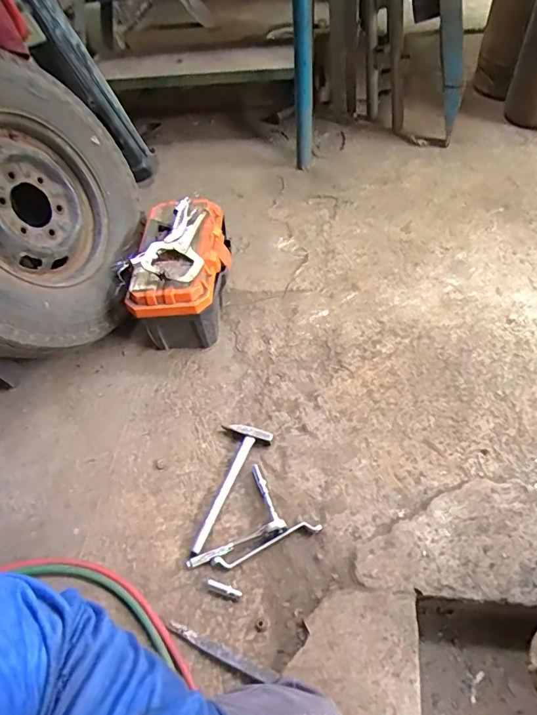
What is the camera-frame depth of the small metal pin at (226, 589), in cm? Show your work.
Opposite edges: (205, 582), (241, 597)
Real span parallel to the image plane: about 7.1 cm
Span in pixels = sqrt((241 - 205)^2 + (597 - 582)^2) = 39 px
Focal length: about 480 px
Depth = focal length * real span / span in pixels = 480 * 7.1 / 39 = 87.4 cm
